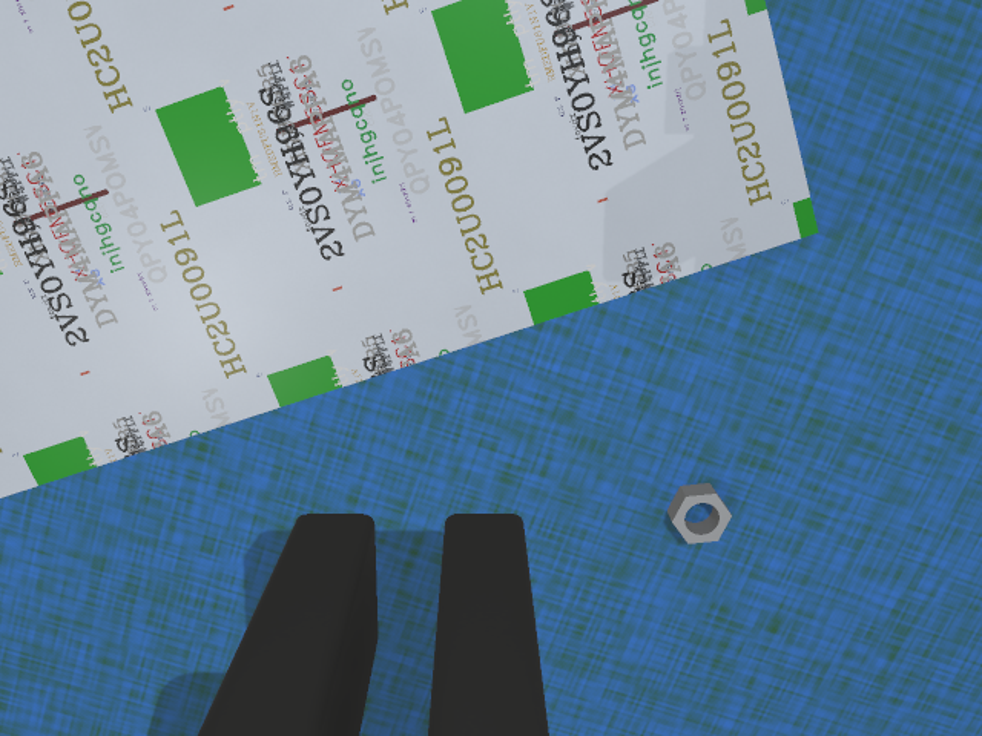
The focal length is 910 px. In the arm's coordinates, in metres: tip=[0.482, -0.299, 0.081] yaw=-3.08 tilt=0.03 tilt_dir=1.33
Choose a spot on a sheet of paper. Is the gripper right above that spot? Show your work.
Sheet of paper: at (350, 193)
Where the gripper would land: (446, 349)
Error right in the picture ≈ -0.027 m
Error up in the picture ≈ 0.047 m
Picture right, in the arm's axes = (cos(yaw), sin(yaw)) = (cos(-3.08), sin(-3.08)) = (-0.998, -0.062)
Picture up, in the arm's axes = (-sin(yaw), cos(yaw)) = (0.062, -0.998)
Move = error right * picture right + error up * picture up = -0.027 * (-0.998, -0.062) + 0.047 * (0.062, -0.998) = (0.030, -0.045) m
Goal = tip + move = (0.482, -0.299) + (0.030, -0.045) = (0.512, -0.344) m
Distance to move = sqrt(0.030^2 + (-0.045)^2) = 0.054 m
Lined up (within 0.02 m)? 0.054 >= 0.02, so no
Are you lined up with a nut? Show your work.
Nut: at (705, 526)
Where the gripper would land: (446, 349)
Error right in the picture ≈ 0.081 m
Error up in the picture ≈ -0.056 m
Picture right, in the arm's axes = (cos(yaw), sin(yaw)) = (cos(-3.08), sin(-3.08)) = (-0.998, -0.062)
Picture up, in the arm's axes = (-sin(yaw), cos(yaw)) = (0.062, -0.998)
Move = error right * picture right + error up * picture up = 0.081 * (-0.998, -0.062) + (-0.056) * (0.062, -0.998) = (-0.084, 0.051) m
Goal = tip + move = (0.482, -0.299) + (-0.084, 0.051) = (0.398, -0.248) m
Distance to move = sqrt((-0.084)^2 + 0.051^2) = 0.098 m
Lined up (within 0.02 m)? 0.098 >= 0.02, so no
